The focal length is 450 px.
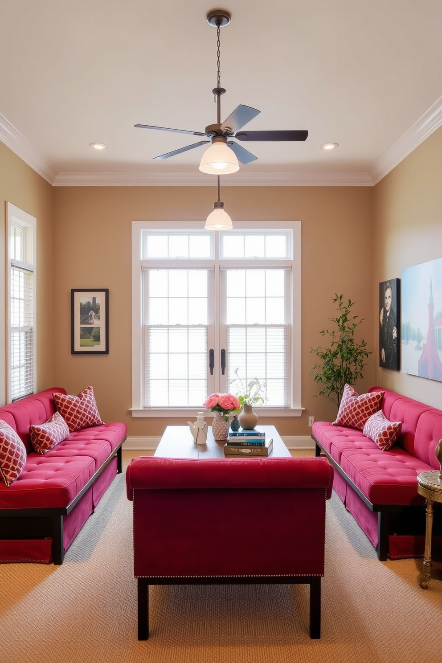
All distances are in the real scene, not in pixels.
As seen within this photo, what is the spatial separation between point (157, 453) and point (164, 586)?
912 millimetres

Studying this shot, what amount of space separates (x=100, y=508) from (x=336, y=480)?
198cm

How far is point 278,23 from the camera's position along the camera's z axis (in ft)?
8.33

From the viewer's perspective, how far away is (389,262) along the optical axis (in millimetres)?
4691

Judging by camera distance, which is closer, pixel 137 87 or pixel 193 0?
pixel 193 0

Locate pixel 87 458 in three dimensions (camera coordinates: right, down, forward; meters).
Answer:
(-1.00, 0.95, 3.36)

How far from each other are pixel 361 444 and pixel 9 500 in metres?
2.62

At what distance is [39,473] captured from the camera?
2990mm

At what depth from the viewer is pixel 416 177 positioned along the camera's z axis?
4023 millimetres

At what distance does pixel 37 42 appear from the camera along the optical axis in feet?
8.85

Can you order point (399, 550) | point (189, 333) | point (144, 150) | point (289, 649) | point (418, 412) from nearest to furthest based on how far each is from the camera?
point (289, 649) → point (399, 550) → point (418, 412) → point (144, 150) → point (189, 333)

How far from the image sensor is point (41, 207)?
4.76 meters

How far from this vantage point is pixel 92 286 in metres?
5.14

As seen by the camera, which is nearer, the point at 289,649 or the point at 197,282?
the point at 289,649

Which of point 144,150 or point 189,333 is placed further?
point 189,333

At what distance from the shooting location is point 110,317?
16.9 feet

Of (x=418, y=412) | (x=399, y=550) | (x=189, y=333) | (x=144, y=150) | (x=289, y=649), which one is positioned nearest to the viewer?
(x=289, y=649)

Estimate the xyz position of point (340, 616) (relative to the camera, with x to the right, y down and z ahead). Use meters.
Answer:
(0.60, 1.44, 2.27)

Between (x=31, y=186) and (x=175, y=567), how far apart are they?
388 centimetres

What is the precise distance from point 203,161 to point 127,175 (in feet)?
9.08

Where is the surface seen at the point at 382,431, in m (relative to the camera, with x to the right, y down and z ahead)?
(1.29, 0.80, 3.59)

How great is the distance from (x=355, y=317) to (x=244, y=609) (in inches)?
138

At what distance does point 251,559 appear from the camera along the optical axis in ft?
6.93
